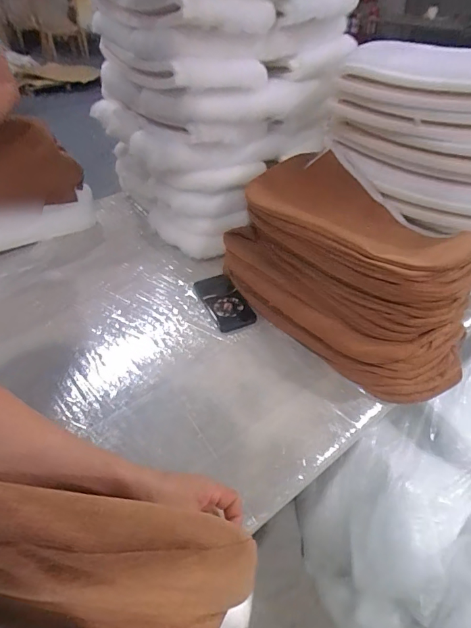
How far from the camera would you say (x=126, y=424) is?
660mm

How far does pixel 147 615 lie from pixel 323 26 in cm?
96.8

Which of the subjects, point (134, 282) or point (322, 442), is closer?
point (322, 442)

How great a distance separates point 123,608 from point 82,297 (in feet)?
2.104

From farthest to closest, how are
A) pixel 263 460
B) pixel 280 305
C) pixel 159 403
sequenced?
pixel 280 305 → pixel 159 403 → pixel 263 460

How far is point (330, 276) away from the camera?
0.706 metres

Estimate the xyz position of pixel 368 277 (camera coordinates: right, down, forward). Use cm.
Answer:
(21.2, -5.8, 65.2)

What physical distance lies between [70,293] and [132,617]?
0.658m

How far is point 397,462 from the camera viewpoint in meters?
0.860

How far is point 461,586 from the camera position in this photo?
78.8 cm

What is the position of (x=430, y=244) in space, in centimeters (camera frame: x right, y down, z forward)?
(35.4, -12.7, 73.8)

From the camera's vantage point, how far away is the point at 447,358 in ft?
2.357

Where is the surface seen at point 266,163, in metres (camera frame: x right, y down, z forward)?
(0.071, -0.343, 0.930)

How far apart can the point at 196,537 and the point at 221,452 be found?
0.273m

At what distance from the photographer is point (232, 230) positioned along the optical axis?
0.905 meters

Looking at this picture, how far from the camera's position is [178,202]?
935mm

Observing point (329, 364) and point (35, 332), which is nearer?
point (329, 364)

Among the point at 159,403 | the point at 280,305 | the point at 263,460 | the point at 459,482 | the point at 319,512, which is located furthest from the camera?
the point at 319,512

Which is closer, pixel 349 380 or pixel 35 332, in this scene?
pixel 349 380

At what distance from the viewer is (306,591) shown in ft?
3.727

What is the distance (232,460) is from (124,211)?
0.809 meters

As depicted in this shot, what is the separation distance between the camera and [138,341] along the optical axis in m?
0.792

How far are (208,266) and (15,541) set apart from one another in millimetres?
693
